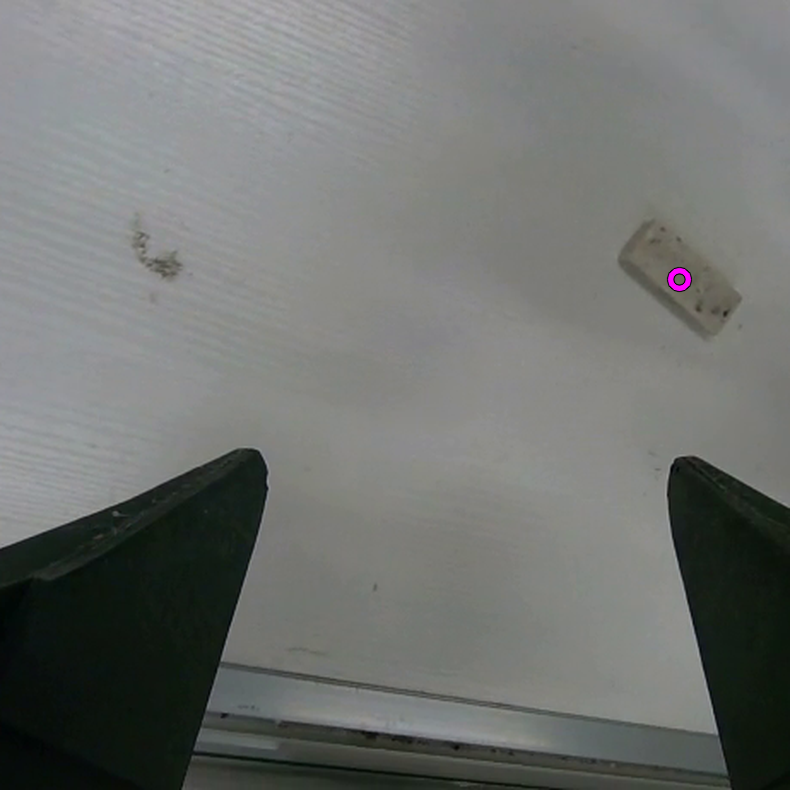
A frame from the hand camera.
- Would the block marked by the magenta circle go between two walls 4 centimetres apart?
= Yes.
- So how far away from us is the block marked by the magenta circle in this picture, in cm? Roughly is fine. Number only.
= 27
